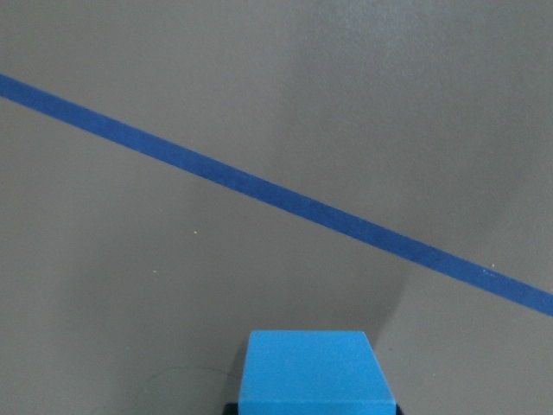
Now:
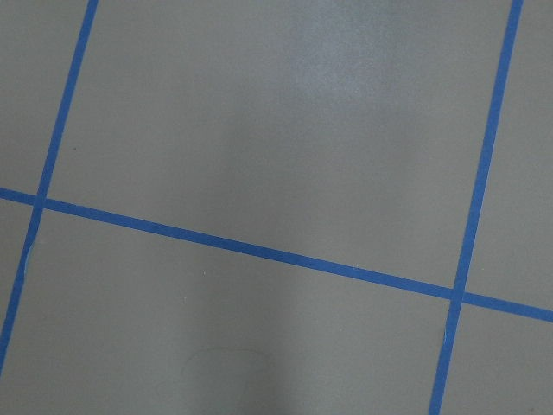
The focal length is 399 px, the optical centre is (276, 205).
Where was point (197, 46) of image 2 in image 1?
out of view
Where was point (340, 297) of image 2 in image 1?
[442, 319]
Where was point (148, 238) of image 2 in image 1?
[81, 143]
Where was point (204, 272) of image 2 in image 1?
[186, 229]
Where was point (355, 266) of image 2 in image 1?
[487, 267]
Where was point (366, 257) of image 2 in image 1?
[513, 252]
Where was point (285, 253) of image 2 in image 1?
[353, 219]
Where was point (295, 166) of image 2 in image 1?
[411, 39]
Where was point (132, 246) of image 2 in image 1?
[49, 155]
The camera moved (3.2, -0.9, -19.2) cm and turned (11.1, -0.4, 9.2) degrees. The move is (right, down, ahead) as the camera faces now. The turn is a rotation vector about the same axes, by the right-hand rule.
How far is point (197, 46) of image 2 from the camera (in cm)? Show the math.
Match in image 1: out of view, so can't triangulate
Depth ≈ 38.7 cm
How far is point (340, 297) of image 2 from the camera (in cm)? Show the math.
Match in image 1: (442, 319)
Lens distortion: small
Without the rotation = (442, 319) rotated by (-11.1, 0.4, -9.2) degrees = (481, 377)
Disparity in x = 481 - 340 = 141 px
Pixels from centre = 481 - 276 = 205 px
Depth = (focal length × move right - pixels from centre × move ahead) / disparity = (399 × 3.2 - 205 × (-19.2)) / 141 = (1276.8 - (-3936)) / 141 = 5212.8 / 141 = 37.0 cm
